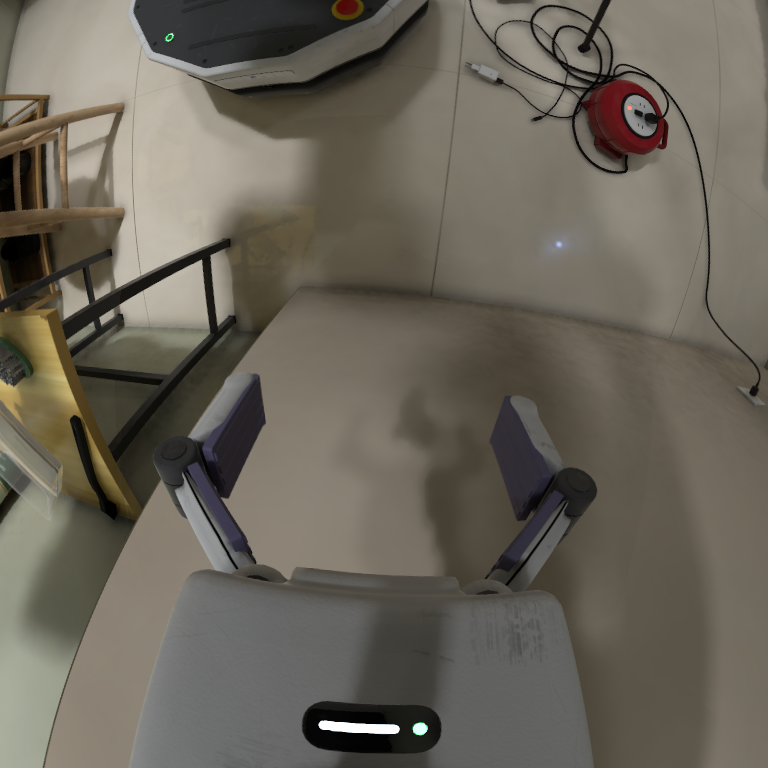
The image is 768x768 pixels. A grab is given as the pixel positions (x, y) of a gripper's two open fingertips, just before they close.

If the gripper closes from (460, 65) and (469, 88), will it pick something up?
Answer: No

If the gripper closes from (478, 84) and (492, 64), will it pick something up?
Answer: Yes

